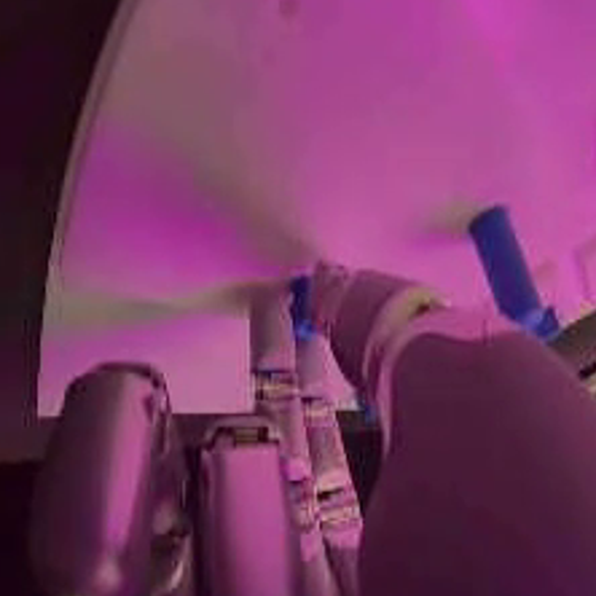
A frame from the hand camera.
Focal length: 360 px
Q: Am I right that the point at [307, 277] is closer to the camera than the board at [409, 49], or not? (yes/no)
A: no
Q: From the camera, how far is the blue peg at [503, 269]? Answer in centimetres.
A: roughly 10.9 centimetres
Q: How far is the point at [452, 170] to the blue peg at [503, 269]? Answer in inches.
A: roughly 1.3 inches
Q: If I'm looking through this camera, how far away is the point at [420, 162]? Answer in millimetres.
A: roughly 101 millimetres
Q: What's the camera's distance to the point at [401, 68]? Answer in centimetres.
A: roughly 7.9 centimetres
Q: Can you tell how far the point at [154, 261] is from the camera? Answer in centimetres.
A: roughly 10.9 centimetres
